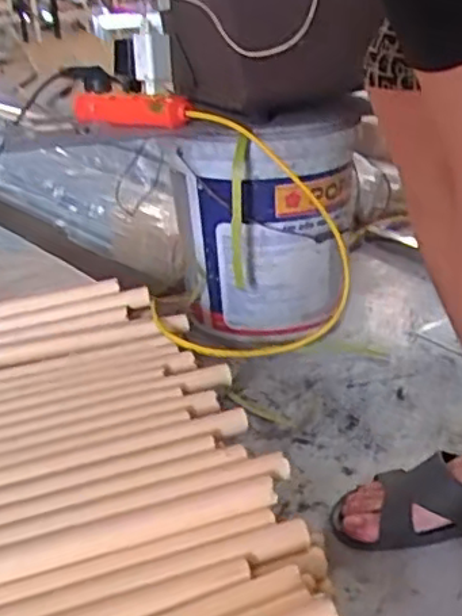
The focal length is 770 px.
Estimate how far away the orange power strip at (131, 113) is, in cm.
99.8
